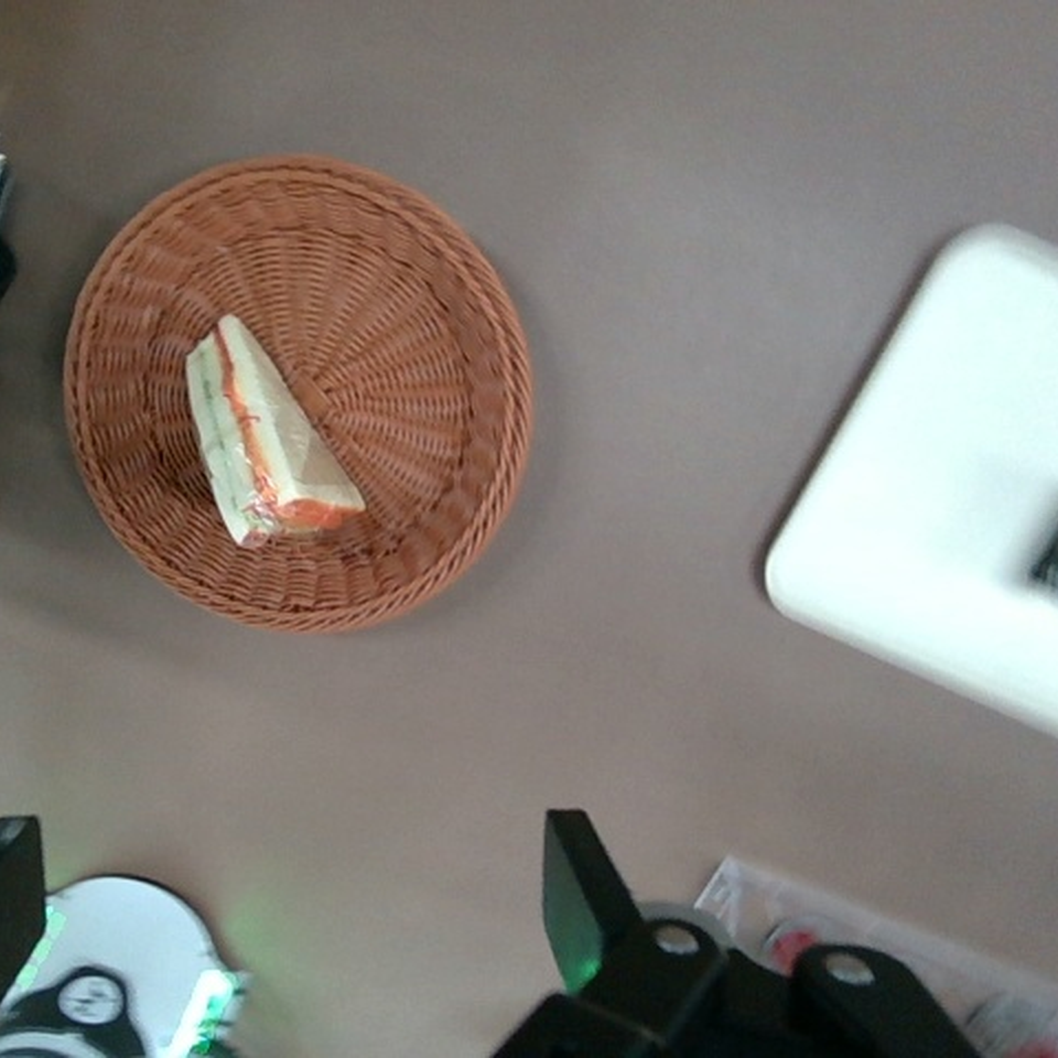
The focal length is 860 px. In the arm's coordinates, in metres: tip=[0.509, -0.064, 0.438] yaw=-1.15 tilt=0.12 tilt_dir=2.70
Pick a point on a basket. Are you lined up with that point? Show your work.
Basket: pixel (406, 287)
Going straight down, the gripper lands at: (446, 462)
Gap right in the picture ≈ -0.026 m
Gap up in the picture ≈ 0.115 m
Picture right, in the arm's axes = (cos(yaw), sin(yaw)) = (cos(-1.15), sin(-1.15)) = (0.408, -0.913)
Picture up, in the arm's axes = (-sin(yaw), cos(yaw)) = (0.913, 0.408)
Move = gap right × picture right + gap up × picture up = -0.026 × (0.408, -0.913) + 0.115 × (0.913, 0.408) = (0.094, 0.071) m
New position = tip + move = (0.509, -0.064) + (0.094, 0.071) = (0.603, 0.007) m
Distance to move = √(0.094² + 0.071²) = 0.118 m
Lined up (within 0.02 m)? 0.118 ≥ 0.02, so no
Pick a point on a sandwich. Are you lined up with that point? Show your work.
Sandwich: pixel (261, 439)
Going straight down, the gripper lands at: (446, 462)
Gap right in the picture ≈ -0.104 m
Gap up in the picture ≈ 0.027 m
Picture right, in the arm's axes = (cos(yaw), sin(yaw)) = (cos(-1.15), sin(-1.15)) = (0.408, -0.913)
Picture up, in the arm's axes = (-sin(yaw), cos(yaw)) = (0.913, 0.408)
Move = gap right × picture right + gap up × picture up = -0.104 × (0.408, -0.913) + 0.027 × (0.913, 0.408) = (-0.018, 0.106) m
New position = tip + move = (0.509, -0.064) + (-0.018, 0.106) = (0.491, 0.042) m
Distance to move = √((-0.018)² + 0.106²) = 0.108 m
Lined up (within 0.02 m)? 0.108 ≥ 0.02, so no
